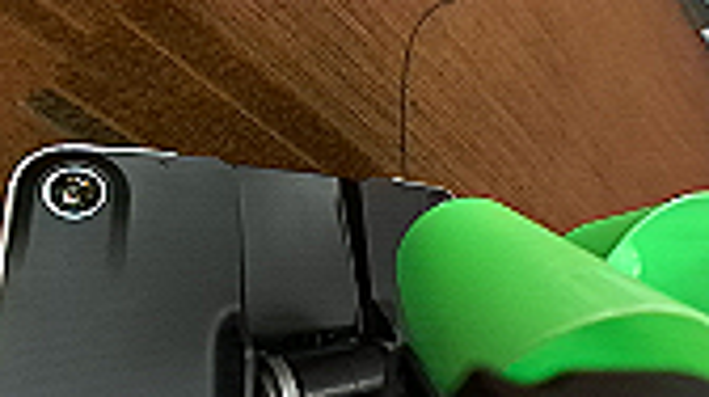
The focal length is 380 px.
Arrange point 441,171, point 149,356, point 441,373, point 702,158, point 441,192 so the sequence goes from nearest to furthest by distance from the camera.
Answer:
point 441,373
point 149,356
point 441,192
point 441,171
point 702,158

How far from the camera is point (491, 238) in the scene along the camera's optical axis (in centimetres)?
17.5

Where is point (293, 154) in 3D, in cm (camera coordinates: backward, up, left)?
(-86.1, 10.1, 13.7)

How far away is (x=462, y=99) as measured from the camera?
1202 millimetres

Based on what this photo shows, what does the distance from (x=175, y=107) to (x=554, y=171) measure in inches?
50.26

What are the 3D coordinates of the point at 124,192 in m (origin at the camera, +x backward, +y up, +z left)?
(-0.414, 0.007, 0.248)

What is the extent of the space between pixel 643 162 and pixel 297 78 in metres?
1.745

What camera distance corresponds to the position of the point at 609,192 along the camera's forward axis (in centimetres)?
160.4

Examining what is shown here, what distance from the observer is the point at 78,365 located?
379 millimetres

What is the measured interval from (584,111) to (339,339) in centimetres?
148.8

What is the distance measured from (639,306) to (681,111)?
2.678 metres

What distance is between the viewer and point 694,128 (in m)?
2.189

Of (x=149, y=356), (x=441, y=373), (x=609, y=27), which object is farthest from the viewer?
(x=609, y=27)

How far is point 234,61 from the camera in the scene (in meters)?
0.814

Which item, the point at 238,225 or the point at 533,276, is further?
the point at 238,225

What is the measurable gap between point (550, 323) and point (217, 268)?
0.391m

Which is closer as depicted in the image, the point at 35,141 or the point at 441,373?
the point at 441,373

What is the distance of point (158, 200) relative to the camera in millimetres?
428

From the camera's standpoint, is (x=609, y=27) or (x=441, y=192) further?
(x=609, y=27)

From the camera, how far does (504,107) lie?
1304 millimetres

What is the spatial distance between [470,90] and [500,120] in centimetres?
15.6

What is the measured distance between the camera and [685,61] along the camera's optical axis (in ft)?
7.354

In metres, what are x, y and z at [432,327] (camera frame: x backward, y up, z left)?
(-0.177, -0.059, -0.036)
